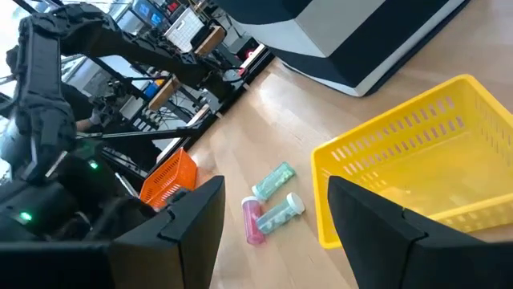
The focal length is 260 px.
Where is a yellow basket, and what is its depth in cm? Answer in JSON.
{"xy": [426, 155], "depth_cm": 25.3}
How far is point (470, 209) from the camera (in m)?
0.16
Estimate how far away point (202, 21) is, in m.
2.08
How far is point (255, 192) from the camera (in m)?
0.37
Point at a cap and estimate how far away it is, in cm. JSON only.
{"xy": [294, 201], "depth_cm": 31.3}
